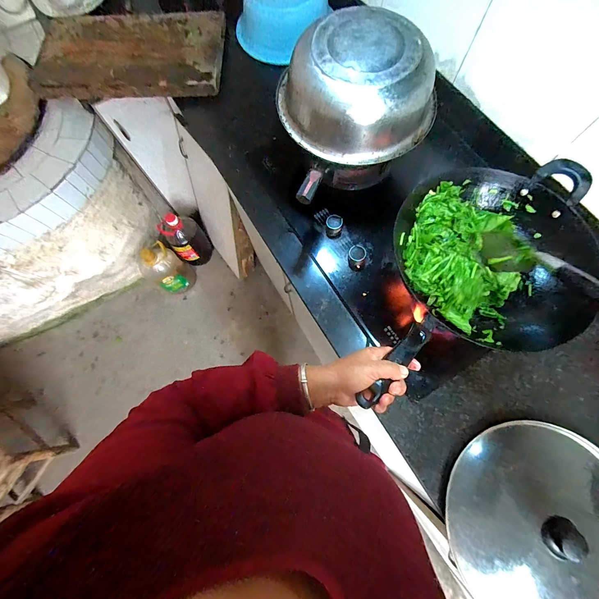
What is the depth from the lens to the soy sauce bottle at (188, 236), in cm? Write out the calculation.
Opposite edges: (163, 217), (209, 261)
Physical size parallel to the image plane ≈ 31.7 cm
Size in pixels = √((209 − 163)² + (261 − 217)²) = 64 px
Focal length ≈ 280 px
Depth = focal length × physical size / size in pixels = 280 × 31.7 / 64 = 138.7 cm
